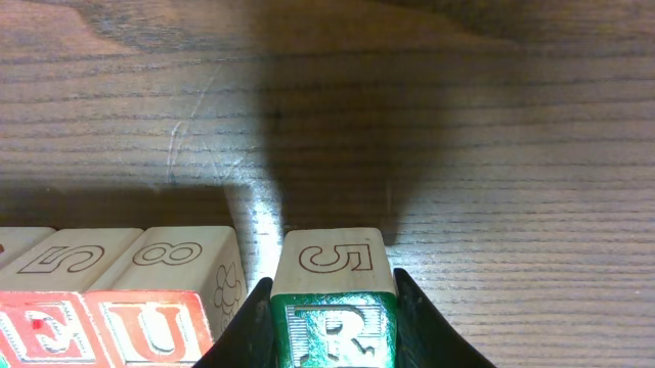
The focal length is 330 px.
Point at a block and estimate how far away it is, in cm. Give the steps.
Location: (333, 294)
Edges: (271, 297), (395, 297)
Size in the image = 395 - 271 = 124 px
Real size ~ 2.9 cm
Depth = focal length * real size / size in the image = 330 * 2.9 / 124 = 7.7 cm
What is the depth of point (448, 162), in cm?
9.5
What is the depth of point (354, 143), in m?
0.094
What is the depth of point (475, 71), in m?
0.085
